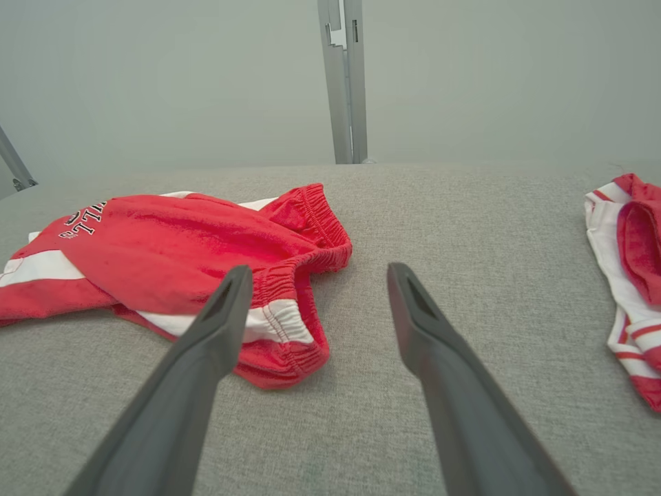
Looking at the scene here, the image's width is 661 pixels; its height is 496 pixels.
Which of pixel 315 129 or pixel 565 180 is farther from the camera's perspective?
pixel 315 129

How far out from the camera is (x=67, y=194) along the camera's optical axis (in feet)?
1.59

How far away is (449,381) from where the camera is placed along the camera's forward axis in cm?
7.2

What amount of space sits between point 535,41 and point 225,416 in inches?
27.12

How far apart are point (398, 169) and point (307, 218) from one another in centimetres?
18.2

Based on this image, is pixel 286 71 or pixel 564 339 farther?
pixel 286 71

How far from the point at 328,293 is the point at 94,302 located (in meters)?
0.17

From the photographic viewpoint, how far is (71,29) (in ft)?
2.16

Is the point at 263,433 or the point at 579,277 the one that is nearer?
the point at 263,433

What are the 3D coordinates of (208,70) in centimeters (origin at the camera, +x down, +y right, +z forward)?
(-36.2, -24.7, 66.9)

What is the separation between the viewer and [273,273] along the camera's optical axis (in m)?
0.17

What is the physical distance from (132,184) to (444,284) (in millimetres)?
446

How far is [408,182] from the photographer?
36.6cm

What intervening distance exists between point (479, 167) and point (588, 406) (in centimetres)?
28.4

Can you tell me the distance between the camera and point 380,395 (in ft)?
0.59

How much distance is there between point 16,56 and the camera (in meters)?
0.71

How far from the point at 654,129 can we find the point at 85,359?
2.836 feet

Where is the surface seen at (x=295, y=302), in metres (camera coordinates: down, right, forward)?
(0.027, -0.017, 0.165)

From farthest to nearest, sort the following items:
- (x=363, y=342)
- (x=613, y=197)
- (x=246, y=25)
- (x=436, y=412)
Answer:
(x=246, y=25)
(x=613, y=197)
(x=363, y=342)
(x=436, y=412)

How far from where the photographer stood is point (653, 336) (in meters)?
0.17

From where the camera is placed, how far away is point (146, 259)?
0.22 metres

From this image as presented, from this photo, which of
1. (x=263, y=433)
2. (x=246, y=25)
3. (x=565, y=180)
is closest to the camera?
(x=263, y=433)

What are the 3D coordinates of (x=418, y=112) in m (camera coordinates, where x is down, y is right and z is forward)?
(-0.261, 0.168, 0.664)
